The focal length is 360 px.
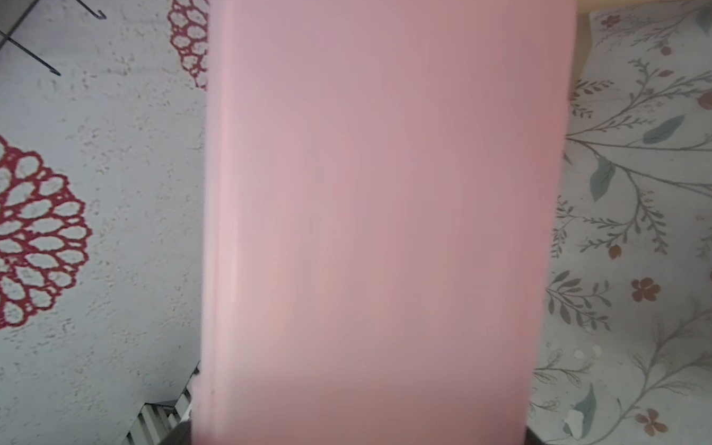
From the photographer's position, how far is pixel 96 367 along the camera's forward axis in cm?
46.8

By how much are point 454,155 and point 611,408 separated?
0.25 meters

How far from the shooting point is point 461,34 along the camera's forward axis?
6.6 centimetres

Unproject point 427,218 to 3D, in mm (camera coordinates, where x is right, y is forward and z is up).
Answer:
(14, 69, 1)

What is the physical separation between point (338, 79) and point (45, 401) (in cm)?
59.1

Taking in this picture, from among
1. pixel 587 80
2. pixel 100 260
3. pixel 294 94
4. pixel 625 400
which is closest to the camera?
pixel 294 94

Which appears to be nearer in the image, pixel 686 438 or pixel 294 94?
pixel 294 94

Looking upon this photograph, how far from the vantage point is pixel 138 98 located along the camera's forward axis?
43.9 cm

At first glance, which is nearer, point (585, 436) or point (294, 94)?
point (294, 94)

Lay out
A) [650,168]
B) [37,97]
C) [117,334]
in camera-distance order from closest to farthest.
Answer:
[650,168] → [37,97] → [117,334]

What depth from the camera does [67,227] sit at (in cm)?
41.7

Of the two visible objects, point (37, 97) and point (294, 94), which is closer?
point (294, 94)

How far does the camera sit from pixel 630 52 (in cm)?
33.6

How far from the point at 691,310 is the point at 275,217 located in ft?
0.94

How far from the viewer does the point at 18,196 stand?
383 mm

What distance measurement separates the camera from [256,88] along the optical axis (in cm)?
6.5

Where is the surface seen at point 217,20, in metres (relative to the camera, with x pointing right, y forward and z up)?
(-0.025, 0.066, 0.034)

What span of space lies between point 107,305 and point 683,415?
584 millimetres

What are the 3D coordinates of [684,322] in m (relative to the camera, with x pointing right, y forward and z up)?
(0.211, 0.229, -0.061)

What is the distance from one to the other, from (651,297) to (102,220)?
55.7cm

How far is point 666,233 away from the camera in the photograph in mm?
257

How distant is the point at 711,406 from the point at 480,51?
264mm

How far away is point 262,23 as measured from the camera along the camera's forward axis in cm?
6.4
